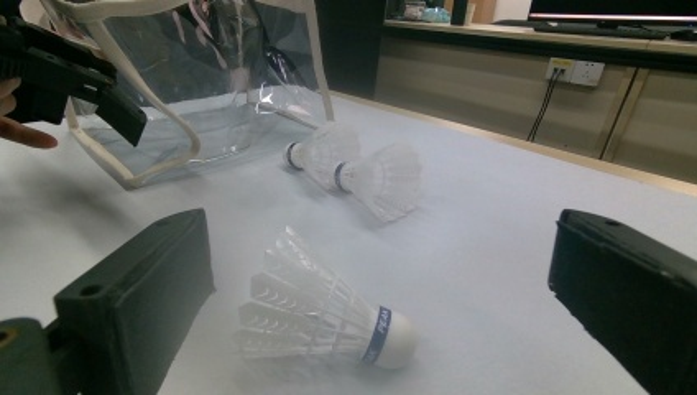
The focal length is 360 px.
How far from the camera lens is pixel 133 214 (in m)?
0.279

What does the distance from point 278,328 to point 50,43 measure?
0.811 feet

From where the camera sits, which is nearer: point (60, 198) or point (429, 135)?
point (60, 198)

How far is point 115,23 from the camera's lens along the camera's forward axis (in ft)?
0.805

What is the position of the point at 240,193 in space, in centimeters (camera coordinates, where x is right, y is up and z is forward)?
(-9.5, 0.3, 31.6)

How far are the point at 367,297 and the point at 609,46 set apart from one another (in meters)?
1.524

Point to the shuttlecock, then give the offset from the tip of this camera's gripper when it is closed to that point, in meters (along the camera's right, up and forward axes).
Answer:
(321,321), offset (-0.020, -0.048, 0.044)

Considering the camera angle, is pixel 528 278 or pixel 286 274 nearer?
pixel 286 274

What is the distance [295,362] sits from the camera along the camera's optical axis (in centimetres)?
17.2

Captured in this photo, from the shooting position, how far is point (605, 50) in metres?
1.281

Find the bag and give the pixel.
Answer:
(189, 91)

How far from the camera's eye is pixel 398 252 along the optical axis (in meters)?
0.251

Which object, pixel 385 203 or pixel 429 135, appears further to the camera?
pixel 429 135

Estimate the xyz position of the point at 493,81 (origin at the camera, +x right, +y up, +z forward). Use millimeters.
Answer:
(639, 506, 1559)

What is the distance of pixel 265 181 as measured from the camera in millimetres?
340

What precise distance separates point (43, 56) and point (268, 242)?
0.184 m

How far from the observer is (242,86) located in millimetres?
386

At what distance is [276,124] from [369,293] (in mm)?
331

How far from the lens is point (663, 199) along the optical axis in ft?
1.097
